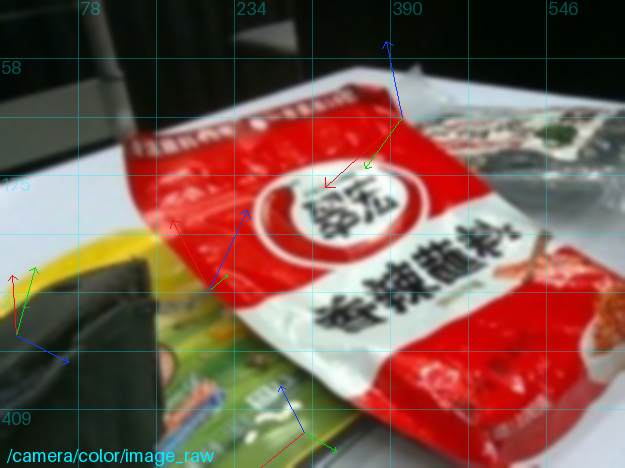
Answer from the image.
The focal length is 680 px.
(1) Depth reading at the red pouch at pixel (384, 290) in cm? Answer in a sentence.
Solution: The range from the camera to the red pouch at pixel (384, 290) is 27.0 centimetres.
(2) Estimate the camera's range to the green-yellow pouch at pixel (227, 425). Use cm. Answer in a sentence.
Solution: The green-yellow pouch at pixel (227, 425) sits 22.4 centimetres from the camera.
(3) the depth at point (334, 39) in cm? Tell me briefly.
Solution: Point (334, 39) appears at a camera distance of 146.1 centimetres.
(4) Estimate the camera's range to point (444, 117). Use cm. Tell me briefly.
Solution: The camera is separated from point (444, 117) by 50.7 centimetres.
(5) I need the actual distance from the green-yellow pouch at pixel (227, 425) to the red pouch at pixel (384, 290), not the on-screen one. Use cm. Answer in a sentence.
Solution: Taking depth into account, the green-yellow pouch at pixel (227, 425) and the red pouch at pixel (384, 290) are 8.3 centimetres apart.
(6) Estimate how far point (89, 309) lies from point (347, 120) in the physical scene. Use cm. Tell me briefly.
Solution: The Euclidean distance from point (347, 120) to point (89, 309) measures 28.5 centimetres.
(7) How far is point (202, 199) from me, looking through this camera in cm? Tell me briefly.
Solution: The z-distance from the camera to point (202, 199) is 29.9 centimetres.
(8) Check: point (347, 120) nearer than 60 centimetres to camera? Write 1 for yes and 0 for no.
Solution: 1
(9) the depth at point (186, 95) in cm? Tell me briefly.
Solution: Point (186, 95) lies at roughly 240.8 centimetres from the camera.
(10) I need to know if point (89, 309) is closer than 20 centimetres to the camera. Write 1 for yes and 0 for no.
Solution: 1
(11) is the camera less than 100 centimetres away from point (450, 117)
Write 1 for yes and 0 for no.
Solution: 1
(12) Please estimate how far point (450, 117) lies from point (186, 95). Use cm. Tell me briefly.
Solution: From point (450, 117) to point (186, 95) it is 201.3 centimetres.
